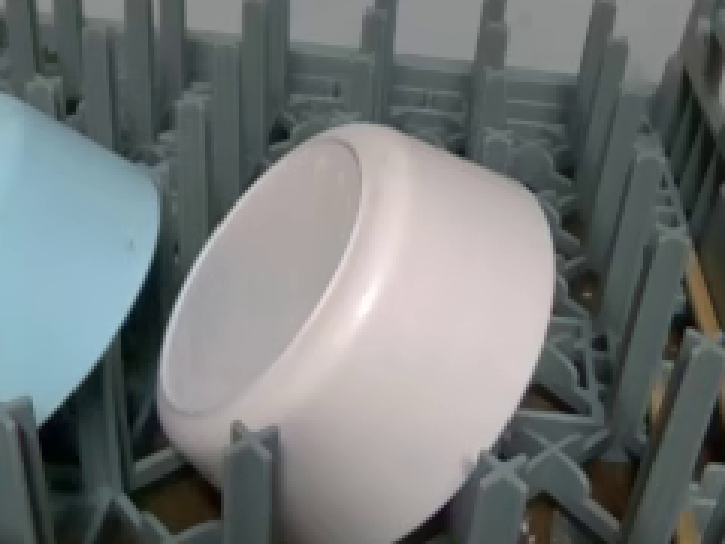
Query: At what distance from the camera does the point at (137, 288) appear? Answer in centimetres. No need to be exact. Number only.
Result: 26
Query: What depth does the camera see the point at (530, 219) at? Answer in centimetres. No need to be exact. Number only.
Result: 25
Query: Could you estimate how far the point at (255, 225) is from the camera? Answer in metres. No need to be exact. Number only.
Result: 0.27
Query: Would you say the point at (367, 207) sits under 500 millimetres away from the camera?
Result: Yes.
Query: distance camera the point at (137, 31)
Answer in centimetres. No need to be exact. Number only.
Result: 47
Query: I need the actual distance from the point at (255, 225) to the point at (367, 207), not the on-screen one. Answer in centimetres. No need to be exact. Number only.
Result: 5
